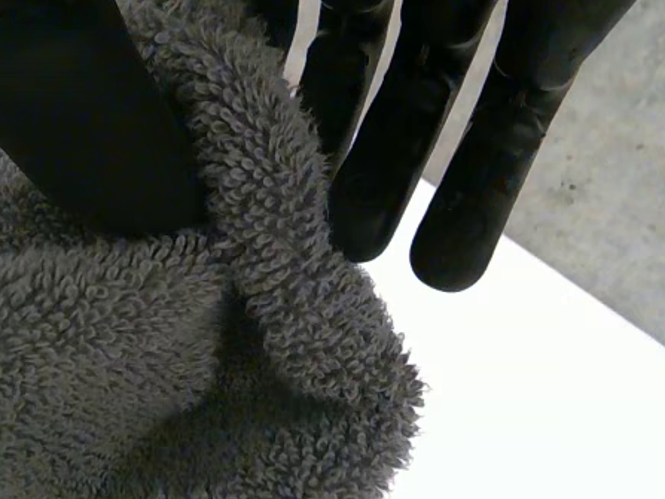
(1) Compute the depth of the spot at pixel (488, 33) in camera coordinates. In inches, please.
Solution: ~24.7 in
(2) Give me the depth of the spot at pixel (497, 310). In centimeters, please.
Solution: ~51.7 cm
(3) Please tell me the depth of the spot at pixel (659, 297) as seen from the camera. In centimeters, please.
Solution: ~60.5 cm
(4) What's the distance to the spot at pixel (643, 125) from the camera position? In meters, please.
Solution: ~0.587 m
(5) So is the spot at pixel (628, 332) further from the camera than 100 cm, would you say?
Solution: no
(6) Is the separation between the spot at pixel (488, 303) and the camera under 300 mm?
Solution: no
